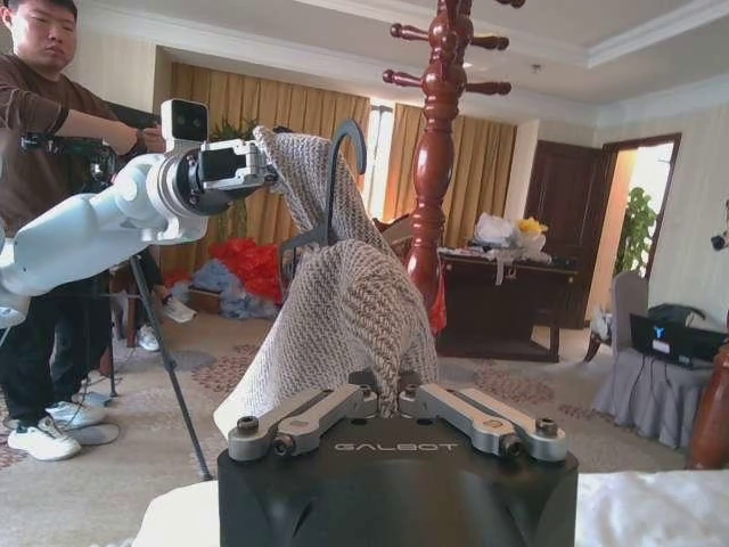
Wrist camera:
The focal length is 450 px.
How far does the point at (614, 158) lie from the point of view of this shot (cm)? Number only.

481.2

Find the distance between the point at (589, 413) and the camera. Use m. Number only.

2.783

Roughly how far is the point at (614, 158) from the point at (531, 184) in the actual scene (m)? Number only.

0.970

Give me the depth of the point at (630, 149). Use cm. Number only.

455.2

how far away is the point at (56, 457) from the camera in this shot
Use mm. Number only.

1676

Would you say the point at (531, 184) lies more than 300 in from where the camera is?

No.

